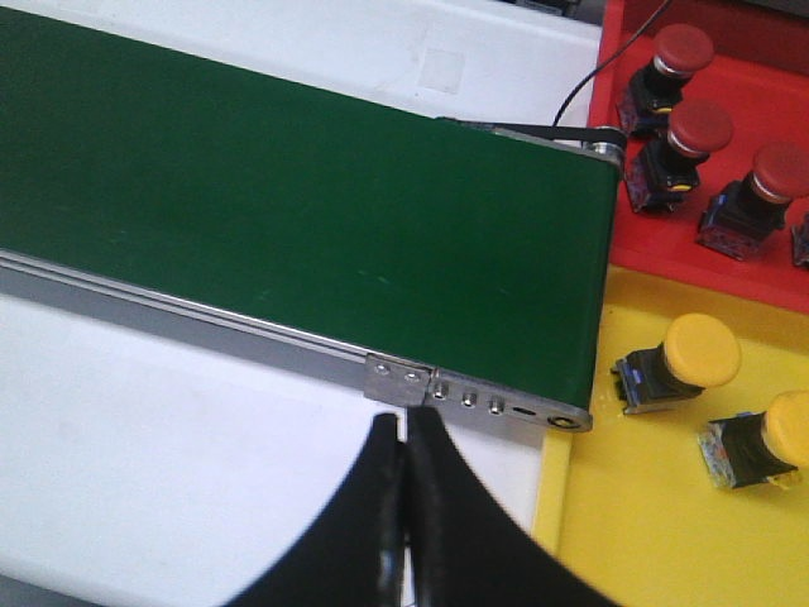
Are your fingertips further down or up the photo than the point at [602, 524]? up
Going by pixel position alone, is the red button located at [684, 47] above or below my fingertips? above
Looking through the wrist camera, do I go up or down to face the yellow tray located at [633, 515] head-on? down
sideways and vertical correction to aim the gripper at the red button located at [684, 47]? right by 0.173 m; up by 0.075 m
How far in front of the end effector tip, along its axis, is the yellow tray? roughly 0.182 m
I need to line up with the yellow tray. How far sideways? right by 0.124 m
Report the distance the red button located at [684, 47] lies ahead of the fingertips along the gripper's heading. roughly 0.327 m
